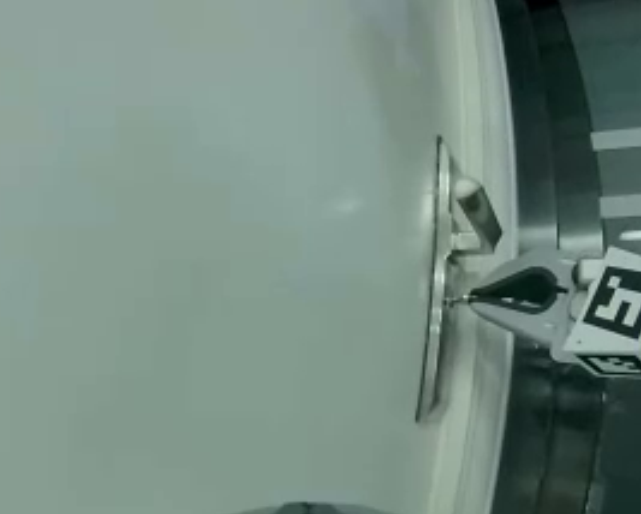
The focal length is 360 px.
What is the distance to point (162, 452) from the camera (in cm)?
13.5

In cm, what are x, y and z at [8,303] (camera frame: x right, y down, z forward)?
(-10.6, 1.1, 10.0)

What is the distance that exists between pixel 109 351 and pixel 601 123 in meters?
1.115

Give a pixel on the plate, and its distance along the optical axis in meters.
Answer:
(438,299), 0.385 meters

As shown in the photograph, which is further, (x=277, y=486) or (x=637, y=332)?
(x=637, y=332)

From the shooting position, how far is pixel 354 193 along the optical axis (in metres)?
0.277

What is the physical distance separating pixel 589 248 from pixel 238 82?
33.15 inches

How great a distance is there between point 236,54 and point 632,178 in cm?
94.3

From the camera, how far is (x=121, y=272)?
13.5cm

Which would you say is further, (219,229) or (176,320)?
(219,229)

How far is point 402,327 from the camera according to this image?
1.073 feet

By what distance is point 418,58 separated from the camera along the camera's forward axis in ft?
1.370

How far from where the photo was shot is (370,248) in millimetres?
290

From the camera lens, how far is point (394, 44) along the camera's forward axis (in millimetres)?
366

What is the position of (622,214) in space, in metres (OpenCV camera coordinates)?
(0.692, -0.125, 0.711)

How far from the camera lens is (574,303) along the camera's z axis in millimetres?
277

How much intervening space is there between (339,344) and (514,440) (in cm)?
56.4

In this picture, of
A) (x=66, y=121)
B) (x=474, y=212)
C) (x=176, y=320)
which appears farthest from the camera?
(x=474, y=212)
